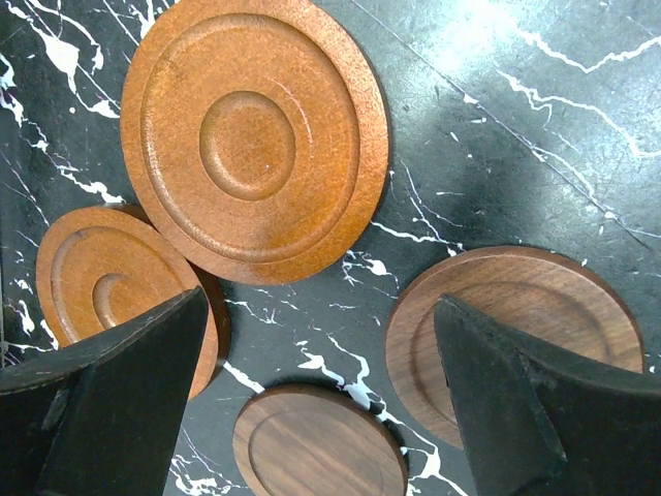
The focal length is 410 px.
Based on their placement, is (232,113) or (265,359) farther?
(265,359)

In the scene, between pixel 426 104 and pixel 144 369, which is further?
pixel 426 104

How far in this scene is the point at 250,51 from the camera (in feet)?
0.459

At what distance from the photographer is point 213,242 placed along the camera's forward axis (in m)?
0.168

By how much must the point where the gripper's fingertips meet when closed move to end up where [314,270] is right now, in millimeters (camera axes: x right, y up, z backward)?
(-1, 11, -8)

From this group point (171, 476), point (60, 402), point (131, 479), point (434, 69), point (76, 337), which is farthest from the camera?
point (171, 476)

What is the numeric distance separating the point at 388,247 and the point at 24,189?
0.191 m

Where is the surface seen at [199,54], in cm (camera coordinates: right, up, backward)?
(-4.5, 7.1, -14.5)

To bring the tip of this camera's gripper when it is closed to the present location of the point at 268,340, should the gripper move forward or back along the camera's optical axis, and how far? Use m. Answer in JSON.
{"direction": "forward", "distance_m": 0.041}

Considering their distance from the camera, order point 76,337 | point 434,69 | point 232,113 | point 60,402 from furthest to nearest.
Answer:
point 76,337 → point 232,113 → point 434,69 → point 60,402

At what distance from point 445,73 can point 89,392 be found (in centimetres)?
13.3

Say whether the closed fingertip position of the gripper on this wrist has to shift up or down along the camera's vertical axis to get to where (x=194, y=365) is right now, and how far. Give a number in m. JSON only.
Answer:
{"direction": "down", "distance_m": 0.020}

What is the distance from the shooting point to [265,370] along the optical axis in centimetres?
19.6

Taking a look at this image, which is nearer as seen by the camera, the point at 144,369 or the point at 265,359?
the point at 144,369

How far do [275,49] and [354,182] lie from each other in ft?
0.173

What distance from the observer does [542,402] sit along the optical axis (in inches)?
2.93

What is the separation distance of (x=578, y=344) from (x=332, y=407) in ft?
0.336

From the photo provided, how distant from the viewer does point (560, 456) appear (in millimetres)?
69

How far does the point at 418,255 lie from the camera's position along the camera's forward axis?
0.507ft

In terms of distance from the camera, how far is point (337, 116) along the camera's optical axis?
0.455ft

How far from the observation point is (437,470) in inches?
7.21

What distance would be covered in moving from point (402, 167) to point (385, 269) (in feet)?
0.131

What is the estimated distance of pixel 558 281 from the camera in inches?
5.31

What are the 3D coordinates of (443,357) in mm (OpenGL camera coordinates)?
(41, -36, -138)

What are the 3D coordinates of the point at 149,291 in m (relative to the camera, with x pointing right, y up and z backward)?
(-0.083, -0.020, -0.193)

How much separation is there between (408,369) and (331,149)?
0.092 m

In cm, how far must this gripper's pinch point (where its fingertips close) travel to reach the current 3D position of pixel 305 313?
3.1
